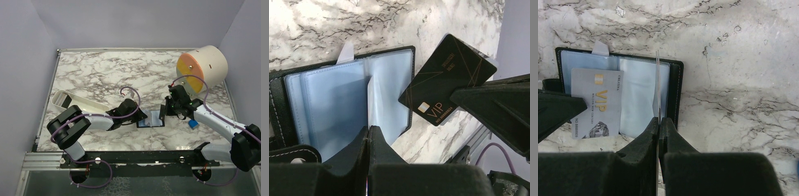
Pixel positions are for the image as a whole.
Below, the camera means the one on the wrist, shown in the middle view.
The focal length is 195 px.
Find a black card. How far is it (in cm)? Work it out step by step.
Location: (445, 79)
Opposite edges: (423, 117), (473, 49)
Size in the image = √((473 - 423)² + (117 - 49)²) = 84 px
True size ≈ 8.4 cm
Distance from the camera = focal length × true size / size in the image = 195 × 8.4 / 84 = 19.5 cm
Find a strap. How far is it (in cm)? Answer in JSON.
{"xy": [284, 152], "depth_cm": 11.2}
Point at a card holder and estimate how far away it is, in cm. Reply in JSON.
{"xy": [321, 98], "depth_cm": 13.5}
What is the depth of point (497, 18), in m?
0.46
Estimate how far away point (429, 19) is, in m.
0.24
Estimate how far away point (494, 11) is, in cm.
42.4
